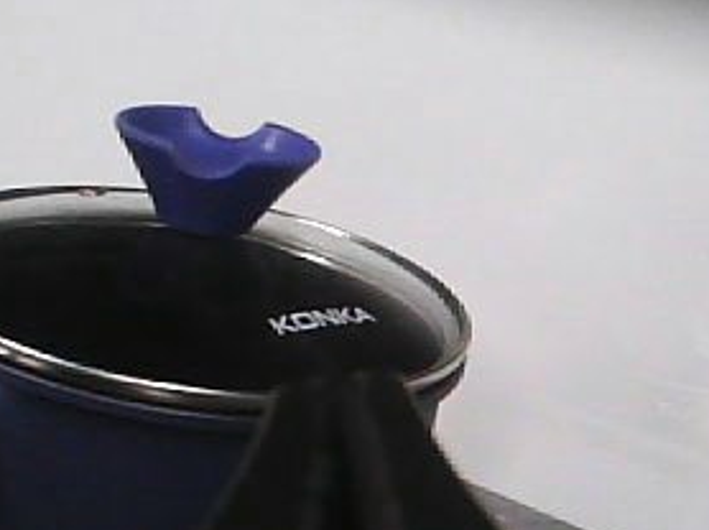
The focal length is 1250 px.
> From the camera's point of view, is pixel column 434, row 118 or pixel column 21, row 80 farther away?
Pixel column 21, row 80.
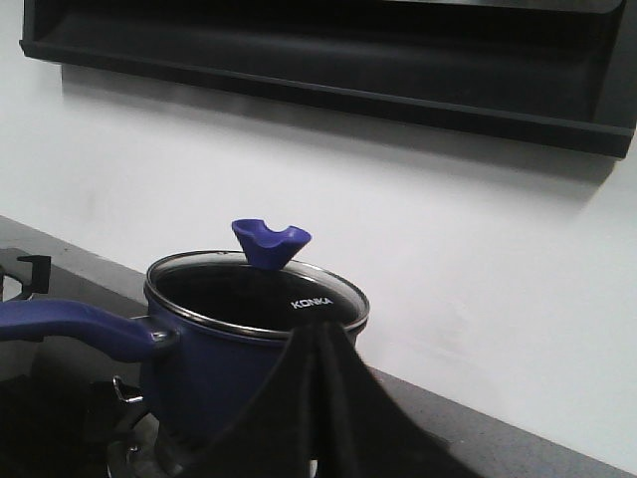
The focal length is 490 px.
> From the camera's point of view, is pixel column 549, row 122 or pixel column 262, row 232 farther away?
Pixel column 549, row 122.
